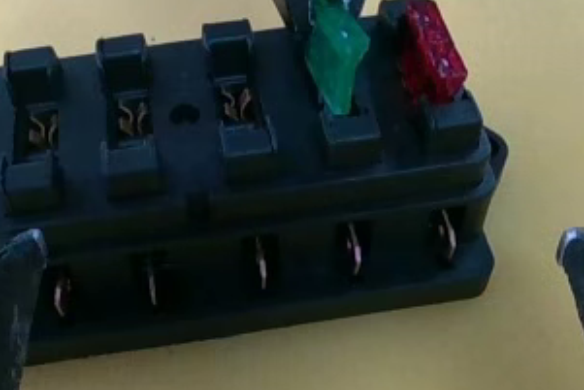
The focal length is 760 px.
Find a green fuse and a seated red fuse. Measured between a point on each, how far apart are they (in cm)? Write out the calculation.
Green fuse: pixel (332, 53), depth ≈ 10.8 cm
Seated red fuse: pixel (425, 51), depth ≈ 11.3 cm
Offset across the image ≈ 1.5 cm
Depth offset = 11.3 − 10.8 = 0.5 cm
Distance = √(offset across the image² + depth offset²) = √(1.5² + 0.5²) = 1.6 cm
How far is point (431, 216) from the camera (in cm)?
11.7
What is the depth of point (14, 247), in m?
0.09
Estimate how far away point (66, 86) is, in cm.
12.6
